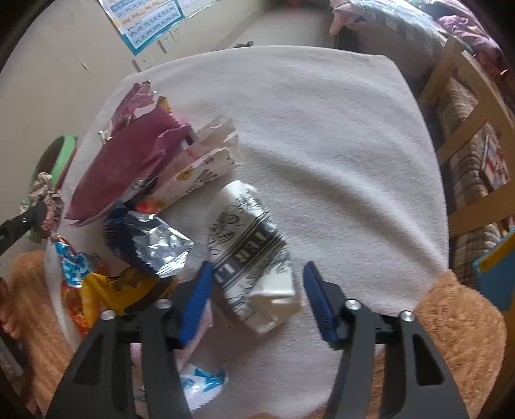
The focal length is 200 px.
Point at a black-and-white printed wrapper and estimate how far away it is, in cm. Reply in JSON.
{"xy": [249, 255], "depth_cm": 11.1}
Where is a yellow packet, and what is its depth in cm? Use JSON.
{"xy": [127, 293], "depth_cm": 10.2}
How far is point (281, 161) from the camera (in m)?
0.163
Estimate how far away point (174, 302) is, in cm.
7.6
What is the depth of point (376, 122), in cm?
16.1
